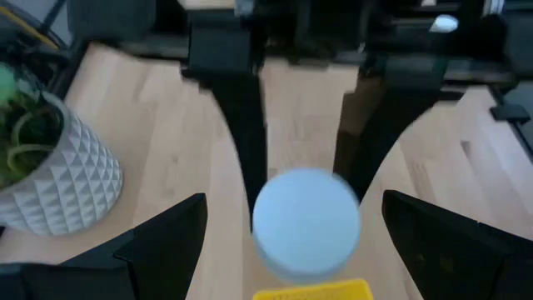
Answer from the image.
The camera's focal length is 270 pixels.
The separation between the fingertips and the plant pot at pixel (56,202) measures 28.0 cm.
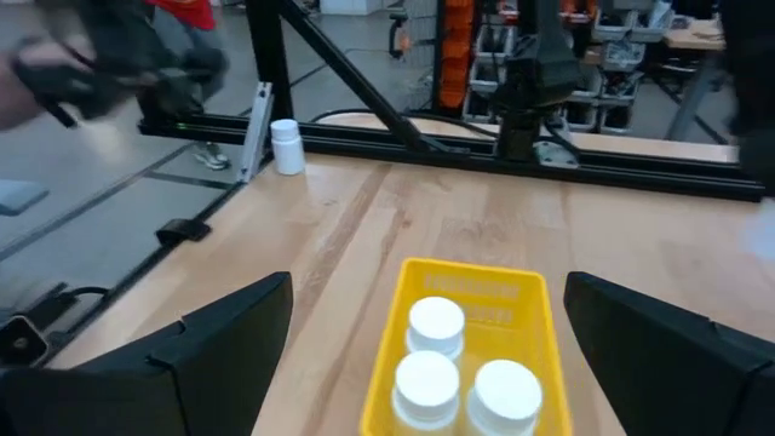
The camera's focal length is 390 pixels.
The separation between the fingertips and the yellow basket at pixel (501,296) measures 22.9 cm.
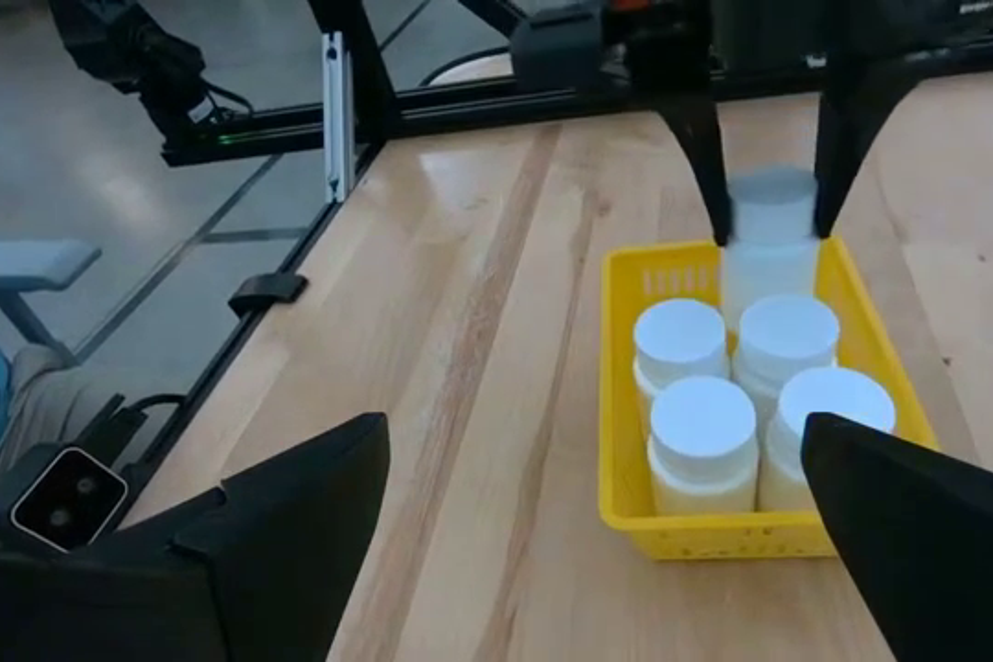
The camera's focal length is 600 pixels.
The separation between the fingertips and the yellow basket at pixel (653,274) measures 20.1 cm.
